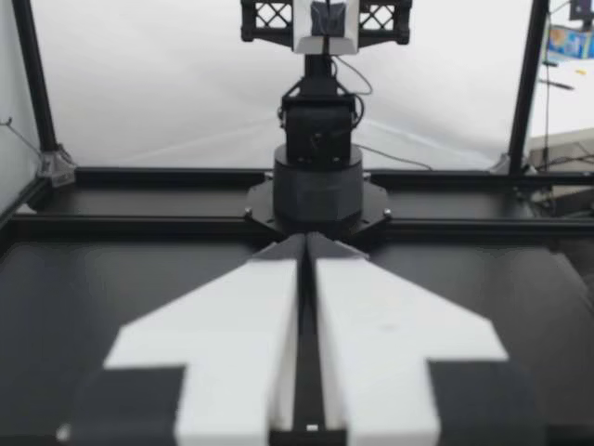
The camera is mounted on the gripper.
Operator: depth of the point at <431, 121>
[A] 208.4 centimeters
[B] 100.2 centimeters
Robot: B
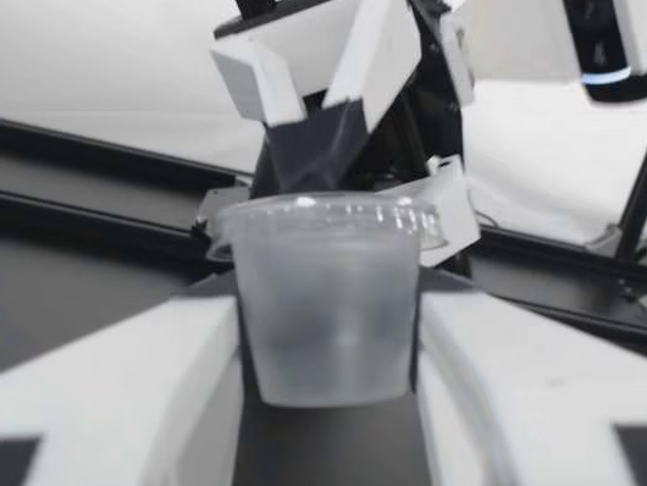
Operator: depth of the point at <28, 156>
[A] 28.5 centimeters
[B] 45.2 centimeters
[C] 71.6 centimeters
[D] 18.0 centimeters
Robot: C
